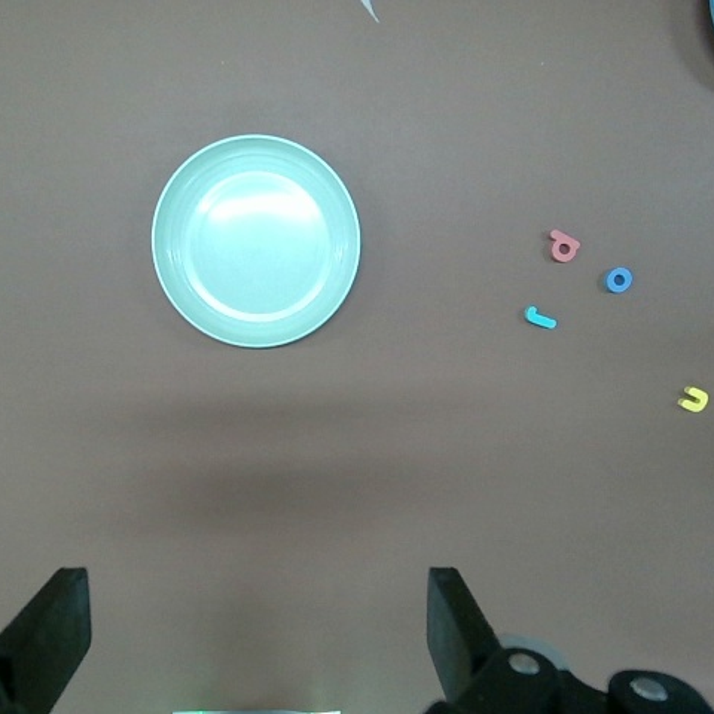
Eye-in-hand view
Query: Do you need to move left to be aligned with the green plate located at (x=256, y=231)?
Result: yep
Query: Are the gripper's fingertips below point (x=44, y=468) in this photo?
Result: yep
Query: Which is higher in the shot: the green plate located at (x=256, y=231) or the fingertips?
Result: the green plate located at (x=256, y=231)
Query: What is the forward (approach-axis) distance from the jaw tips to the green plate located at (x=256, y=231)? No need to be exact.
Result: 0.41 m
